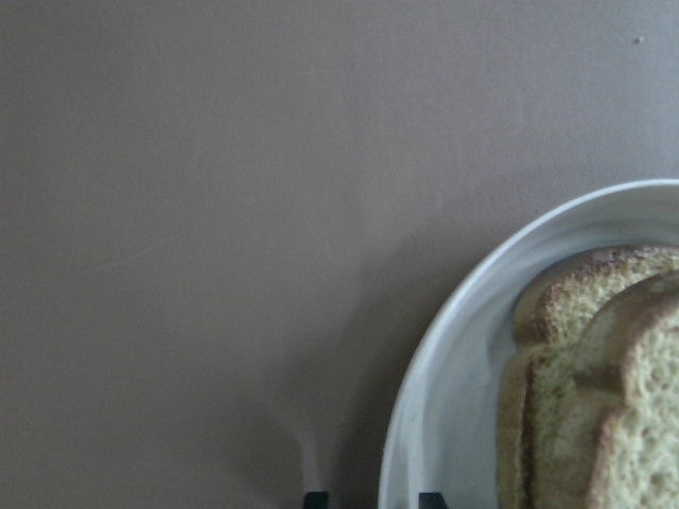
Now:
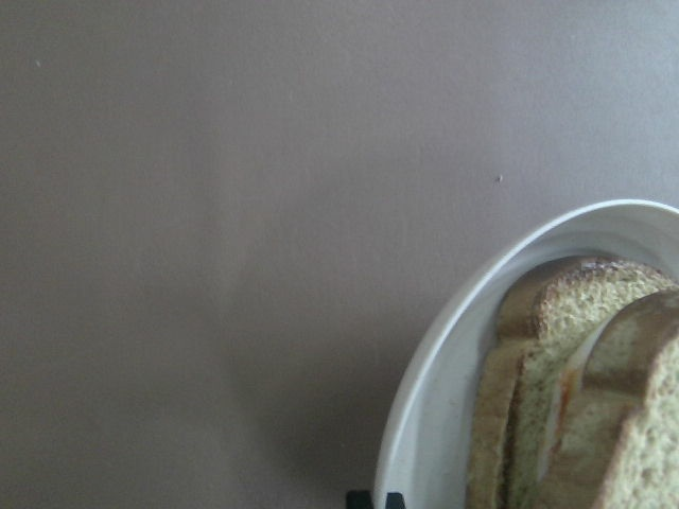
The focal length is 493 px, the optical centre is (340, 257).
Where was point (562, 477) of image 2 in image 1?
moved
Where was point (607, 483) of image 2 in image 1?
moved
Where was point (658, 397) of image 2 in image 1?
moved
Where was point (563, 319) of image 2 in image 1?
moved
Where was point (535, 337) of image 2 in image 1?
moved
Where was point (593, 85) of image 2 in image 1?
out of view
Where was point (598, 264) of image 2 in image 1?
moved
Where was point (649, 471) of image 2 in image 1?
moved
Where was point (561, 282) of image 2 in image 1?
moved
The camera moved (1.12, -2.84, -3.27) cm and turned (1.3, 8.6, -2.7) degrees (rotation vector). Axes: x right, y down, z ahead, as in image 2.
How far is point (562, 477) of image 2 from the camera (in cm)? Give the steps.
Same point in image 1: it moved, so can't triangulate
Depth by eye ≈ 13.6 cm
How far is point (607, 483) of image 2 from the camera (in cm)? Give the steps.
Same point in image 1: it moved, so can't triangulate
Depth by eye ≈ 12.7 cm
